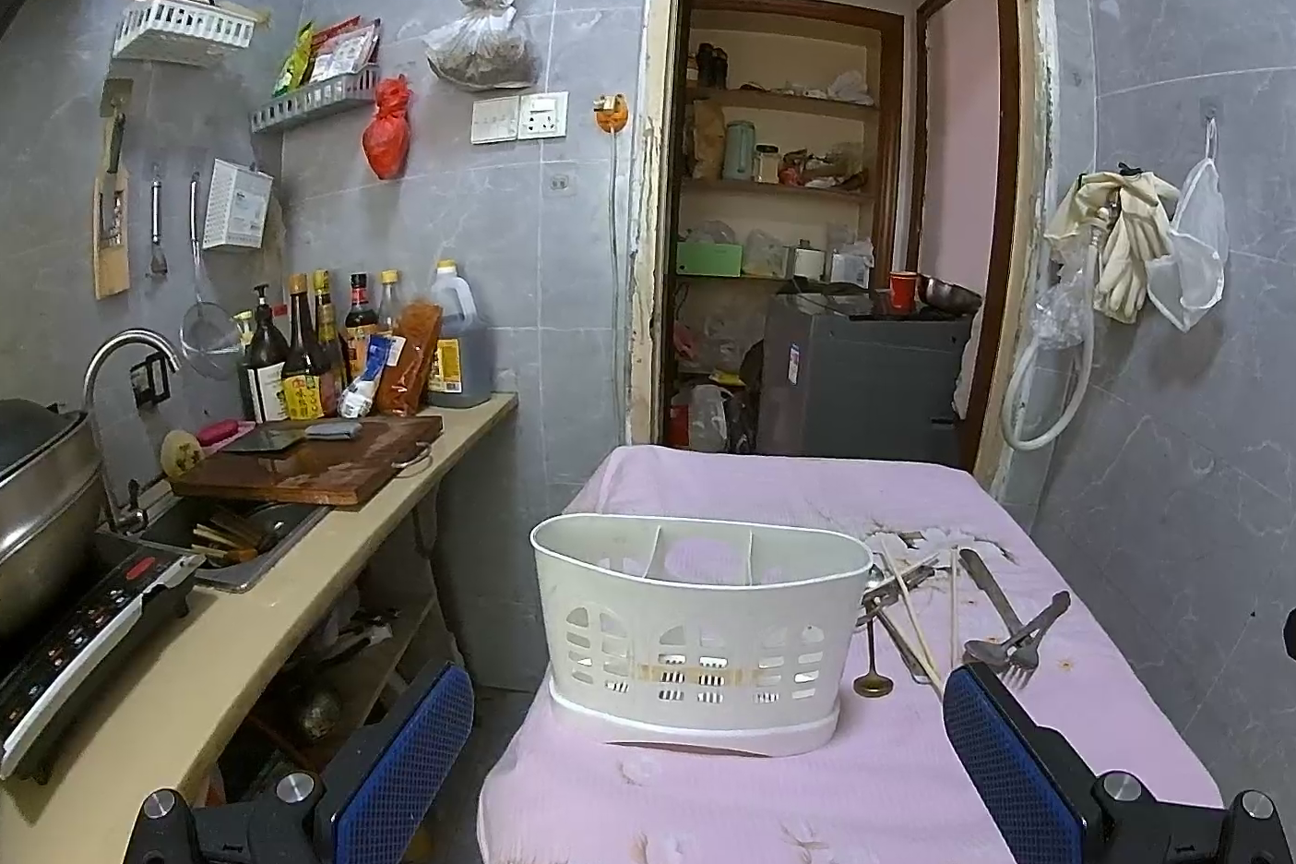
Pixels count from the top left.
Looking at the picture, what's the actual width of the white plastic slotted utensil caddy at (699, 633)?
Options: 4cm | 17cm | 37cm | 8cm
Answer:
17cm
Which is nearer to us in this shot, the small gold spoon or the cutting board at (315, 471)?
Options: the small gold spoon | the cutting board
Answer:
the small gold spoon
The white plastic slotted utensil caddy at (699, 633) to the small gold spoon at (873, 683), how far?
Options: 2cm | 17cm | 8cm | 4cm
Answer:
17cm
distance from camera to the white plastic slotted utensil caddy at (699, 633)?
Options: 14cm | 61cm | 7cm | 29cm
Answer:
29cm
